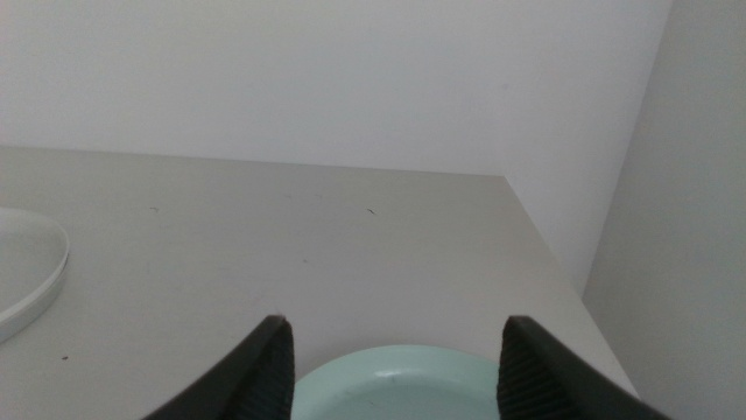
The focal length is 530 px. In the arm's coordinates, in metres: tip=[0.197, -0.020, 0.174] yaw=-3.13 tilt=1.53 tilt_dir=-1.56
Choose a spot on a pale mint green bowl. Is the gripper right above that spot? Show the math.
Pale mint green bowl: pixel (413, 383)
Going straight down, the gripper lands: below the picture
Offset right in the picture ≈ 0.025 m
Offset up in the picture ≈ 0.168 m
Picture right, in the arm's axes = (cos(yaw), sin(yaw)) = (cos(-3.13), sin(-3.13)) = (-1.000, -0.012)
Picture up, in the arm's axes = (-sin(yaw), cos(yaw)) = (0.012, -1.000)
Move = offset right × picture right + offset up × picture up = 0.025 × (-1.000, -0.012) + 0.168 × (0.012, -1.000) = (-0.023, -0.168) m
Target = tip + move = (0.197, -0.020) + (-0.023, -0.168) = (0.174, -0.188) m
Distance to move = √((-0.023)² + (-0.168)²) = 0.170 m
Lined up (within 0.02 m)? 0.170 ≥ 0.02, so no
